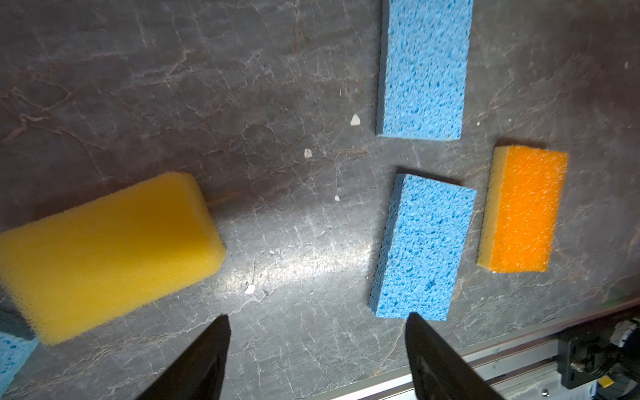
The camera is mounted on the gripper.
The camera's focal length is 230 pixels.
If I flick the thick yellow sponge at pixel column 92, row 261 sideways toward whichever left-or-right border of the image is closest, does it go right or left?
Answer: left
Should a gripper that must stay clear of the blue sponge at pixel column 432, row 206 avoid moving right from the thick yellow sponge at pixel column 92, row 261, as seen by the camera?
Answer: yes
